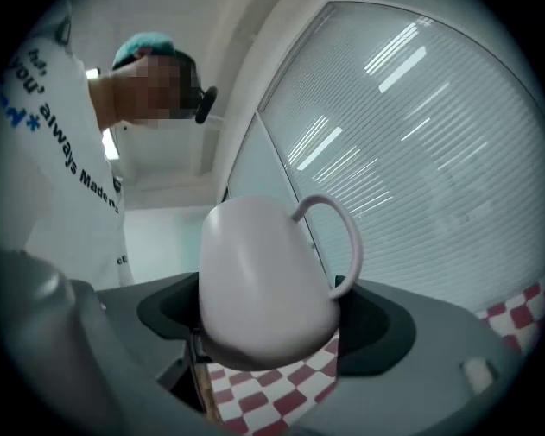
The actual distance between pixel (183, 238) and pixel (217, 146) is close to 1.9 m.
The actual distance between pixel (173, 195) and pixel (378, 173) is close to 3.1 m.
The actual distance between pixel (341, 101) and pixel (166, 274) is close to 2.9 m.
Between pixel (217, 146) and pixel (166, 274), the object deeper in the scene is pixel (217, 146).
